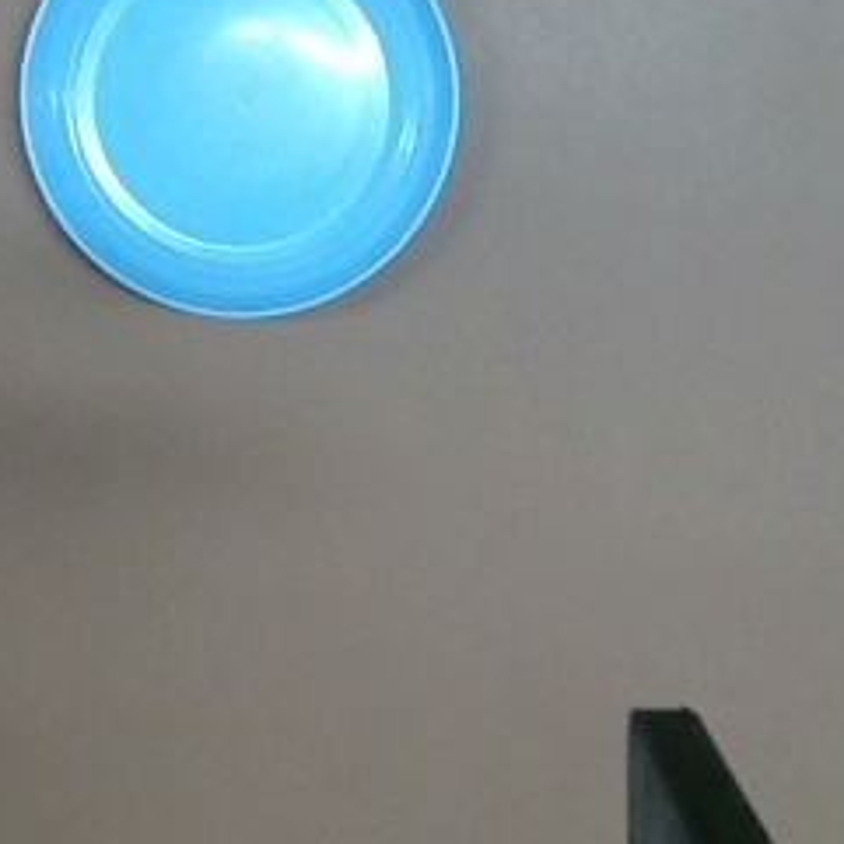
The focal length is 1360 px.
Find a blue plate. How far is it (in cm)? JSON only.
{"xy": [239, 110], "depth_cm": 62.5}
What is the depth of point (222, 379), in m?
0.648
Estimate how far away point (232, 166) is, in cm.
62.8
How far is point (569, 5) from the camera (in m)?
0.634
